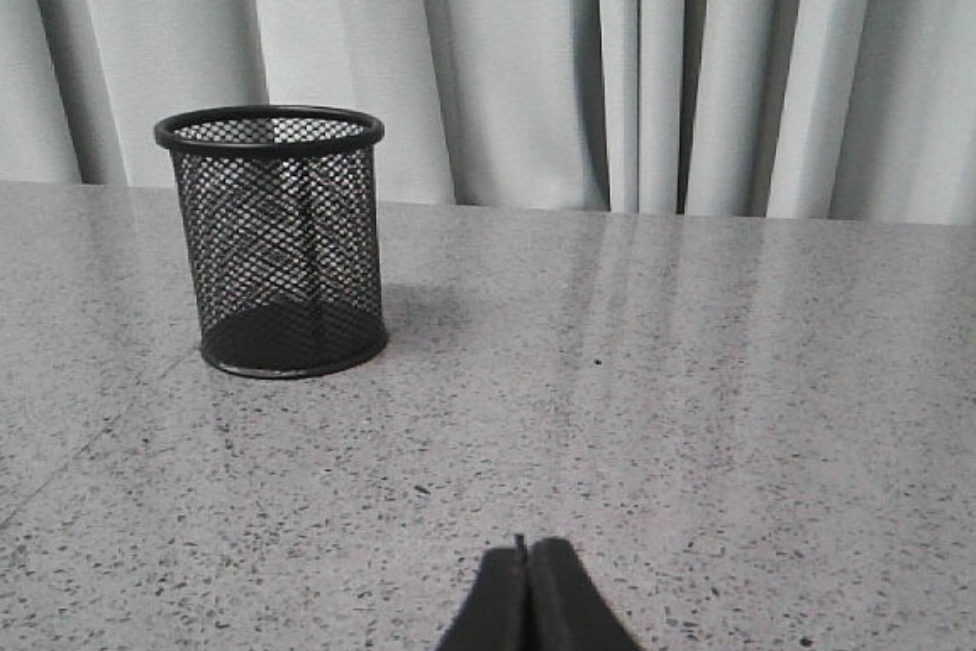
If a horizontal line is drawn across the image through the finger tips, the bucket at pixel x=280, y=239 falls above it.
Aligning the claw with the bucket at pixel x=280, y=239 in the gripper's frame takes 3.7 inches left and 0.3 inches up.
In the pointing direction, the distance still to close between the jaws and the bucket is 9.0 inches.
